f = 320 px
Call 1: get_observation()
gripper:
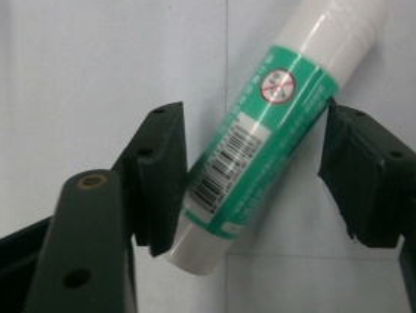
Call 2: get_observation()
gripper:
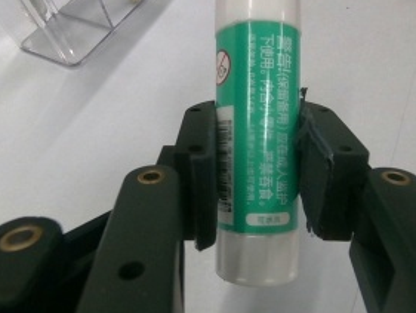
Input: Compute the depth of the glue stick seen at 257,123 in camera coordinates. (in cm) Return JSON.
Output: {"answer_cm": 9.4}
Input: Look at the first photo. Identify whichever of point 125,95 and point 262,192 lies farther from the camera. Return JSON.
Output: {"answer": "point 125,95"}
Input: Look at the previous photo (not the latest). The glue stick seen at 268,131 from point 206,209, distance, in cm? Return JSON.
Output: {"answer_cm": 2.9}
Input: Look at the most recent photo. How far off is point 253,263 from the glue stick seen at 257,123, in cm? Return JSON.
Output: {"answer_cm": 4.1}
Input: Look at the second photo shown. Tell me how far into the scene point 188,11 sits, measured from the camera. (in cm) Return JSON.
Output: {"answer_cm": 24.5}
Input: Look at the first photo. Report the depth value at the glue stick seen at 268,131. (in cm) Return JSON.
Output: {"answer_cm": 8.9}
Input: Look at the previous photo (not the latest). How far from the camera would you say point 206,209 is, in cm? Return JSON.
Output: {"answer_cm": 9.3}
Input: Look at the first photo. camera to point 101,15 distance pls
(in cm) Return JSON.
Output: {"answer_cm": 12.5}
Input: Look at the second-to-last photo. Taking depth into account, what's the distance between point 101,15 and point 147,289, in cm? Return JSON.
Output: {"answer_cm": 10.6}
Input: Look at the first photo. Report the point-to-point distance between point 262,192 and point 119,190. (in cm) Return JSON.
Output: {"answer_cm": 4.5}
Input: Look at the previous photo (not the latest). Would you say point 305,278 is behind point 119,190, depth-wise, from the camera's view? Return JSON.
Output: {"answer": true}
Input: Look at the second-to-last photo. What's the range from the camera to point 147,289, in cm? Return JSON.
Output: {"answer_cm": 12.4}
